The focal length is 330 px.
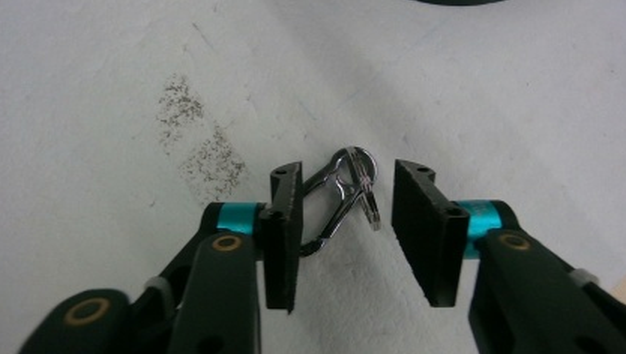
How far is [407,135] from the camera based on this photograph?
0.131m

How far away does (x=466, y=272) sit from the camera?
0.376 feet

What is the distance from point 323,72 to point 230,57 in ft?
0.127

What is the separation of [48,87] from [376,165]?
0.134m

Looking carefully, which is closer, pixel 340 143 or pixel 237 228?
pixel 237 228

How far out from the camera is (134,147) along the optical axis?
12.7cm

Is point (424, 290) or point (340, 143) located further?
point (340, 143)

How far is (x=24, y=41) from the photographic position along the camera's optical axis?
0.132m

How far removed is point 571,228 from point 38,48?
0.225 m

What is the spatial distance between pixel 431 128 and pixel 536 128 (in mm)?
44

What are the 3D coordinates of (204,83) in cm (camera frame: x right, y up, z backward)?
(-4.4, 3.8, -13.2)

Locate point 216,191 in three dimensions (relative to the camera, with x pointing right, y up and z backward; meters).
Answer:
(-0.037, -0.005, -0.126)

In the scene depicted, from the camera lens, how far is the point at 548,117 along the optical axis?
134 mm

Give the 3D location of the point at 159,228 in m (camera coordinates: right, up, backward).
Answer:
(-0.058, -0.020, -0.123)

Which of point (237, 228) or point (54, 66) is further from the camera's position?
point (54, 66)

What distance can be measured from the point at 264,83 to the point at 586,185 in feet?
0.448

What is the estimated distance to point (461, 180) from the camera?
12.9 centimetres

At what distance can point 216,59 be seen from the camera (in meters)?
0.134

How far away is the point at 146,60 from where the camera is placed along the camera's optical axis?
0.133 metres

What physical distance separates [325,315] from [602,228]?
0.377 feet

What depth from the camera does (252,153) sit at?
0.421 ft
